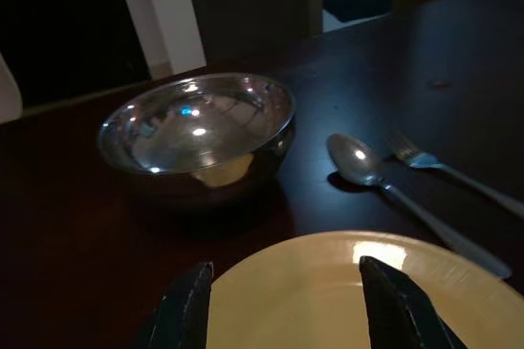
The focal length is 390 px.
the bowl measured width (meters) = 0.145
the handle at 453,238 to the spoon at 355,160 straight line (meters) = 0.103
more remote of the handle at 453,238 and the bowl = bowl
